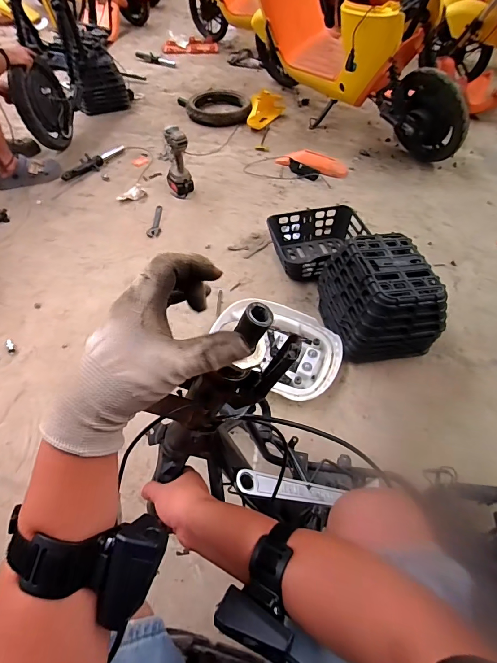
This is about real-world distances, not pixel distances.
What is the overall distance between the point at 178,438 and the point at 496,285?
4.301ft

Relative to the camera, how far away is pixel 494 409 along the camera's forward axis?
1001 millimetres

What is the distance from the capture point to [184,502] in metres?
0.417

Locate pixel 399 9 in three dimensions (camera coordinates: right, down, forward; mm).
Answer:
(576, -1229, 1359)

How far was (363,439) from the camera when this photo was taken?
93.2 cm

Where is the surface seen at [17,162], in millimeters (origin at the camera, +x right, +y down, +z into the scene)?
(-1094, -801, 1687)

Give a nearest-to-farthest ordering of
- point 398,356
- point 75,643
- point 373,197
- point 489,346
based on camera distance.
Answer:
point 75,643
point 398,356
point 489,346
point 373,197

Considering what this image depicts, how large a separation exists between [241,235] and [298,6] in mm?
1542

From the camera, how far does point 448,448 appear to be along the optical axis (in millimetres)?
898

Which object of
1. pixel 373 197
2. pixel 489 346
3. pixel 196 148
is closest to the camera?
pixel 489 346

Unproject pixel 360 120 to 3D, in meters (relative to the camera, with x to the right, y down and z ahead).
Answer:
(0.703, -1.317, 2.225)

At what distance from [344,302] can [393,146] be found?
1478 mm

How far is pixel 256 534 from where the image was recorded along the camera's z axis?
0.366 m

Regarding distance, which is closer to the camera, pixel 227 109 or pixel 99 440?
pixel 99 440

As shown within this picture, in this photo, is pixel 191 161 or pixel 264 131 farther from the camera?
pixel 264 131

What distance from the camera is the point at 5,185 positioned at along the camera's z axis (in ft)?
5.588

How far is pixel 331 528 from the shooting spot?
413 mm

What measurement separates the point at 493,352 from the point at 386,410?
498mm

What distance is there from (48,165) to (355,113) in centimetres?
181.7

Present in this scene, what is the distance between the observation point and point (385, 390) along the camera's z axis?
3.369ft

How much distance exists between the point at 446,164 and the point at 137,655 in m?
2.205

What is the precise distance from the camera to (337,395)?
1.006 metres

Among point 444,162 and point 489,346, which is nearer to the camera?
point 489,346
